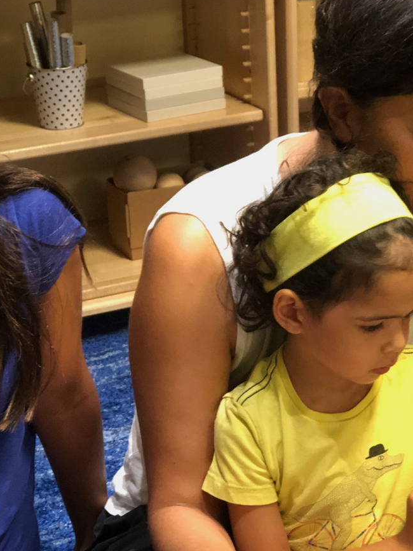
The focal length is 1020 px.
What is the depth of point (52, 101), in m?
2.244
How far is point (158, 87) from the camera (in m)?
2.352
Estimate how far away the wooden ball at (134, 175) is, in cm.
241.2
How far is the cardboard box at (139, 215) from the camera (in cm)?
241.4
